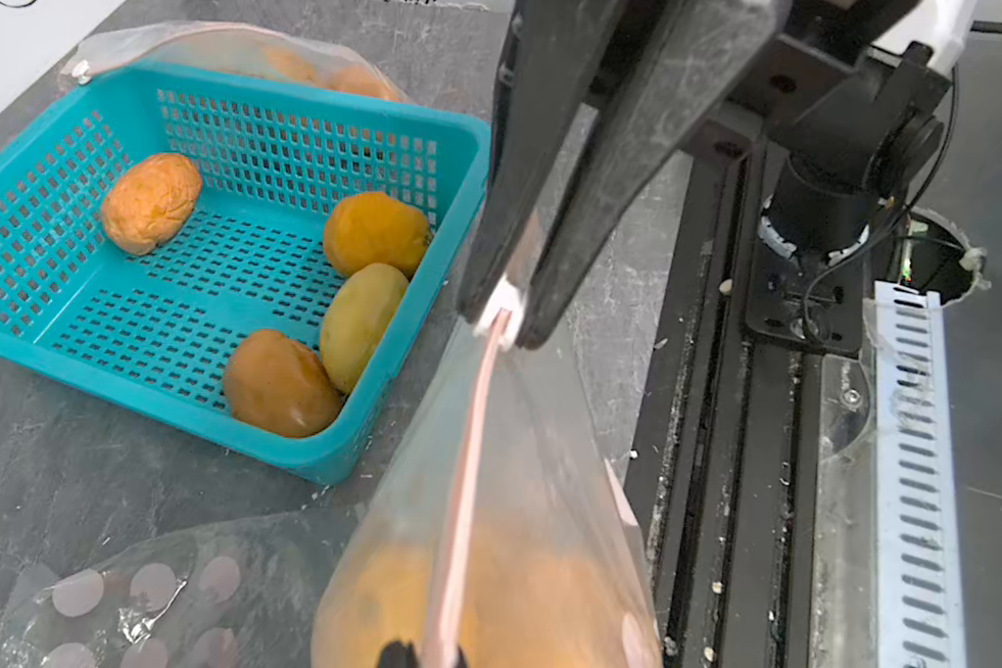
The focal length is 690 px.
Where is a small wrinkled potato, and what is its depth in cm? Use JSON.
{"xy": [150, 202], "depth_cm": 54.2}
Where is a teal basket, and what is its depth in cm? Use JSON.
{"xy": [7, 274], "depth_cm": 50.4}
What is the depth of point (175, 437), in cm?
46.5
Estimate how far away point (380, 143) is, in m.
0.497
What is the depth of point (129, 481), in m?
0.449
